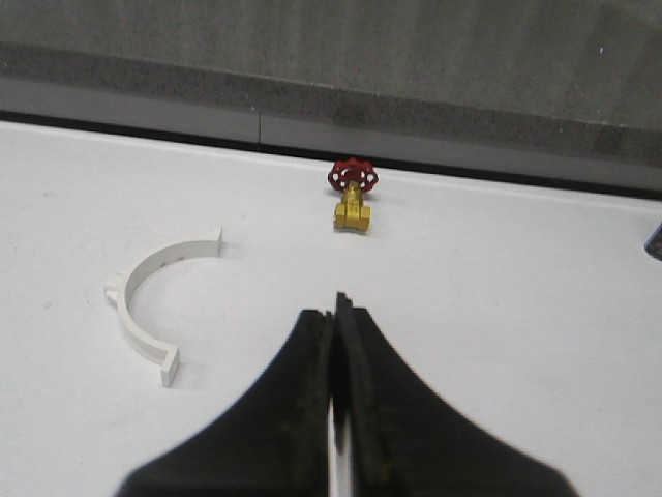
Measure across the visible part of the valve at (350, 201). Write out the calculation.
Real size ≈ 7.2 cm
Edges: (348, 227), (354, 159)
Size in pixels = √((354 - 348)² + (227 - 159)²) = 68 px
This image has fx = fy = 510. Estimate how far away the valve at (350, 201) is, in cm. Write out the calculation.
Depth = focal length · real size / size in pixels = 510 · 7.2 / 68 = 54.0 cm
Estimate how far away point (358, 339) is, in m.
0.10
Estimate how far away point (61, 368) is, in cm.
35.6
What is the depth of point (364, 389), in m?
0.08
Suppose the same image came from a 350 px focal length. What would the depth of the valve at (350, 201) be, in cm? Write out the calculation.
Depth = focal length · real size / size in pixels = 350 · 7.2 / 68 = 37.1 cm
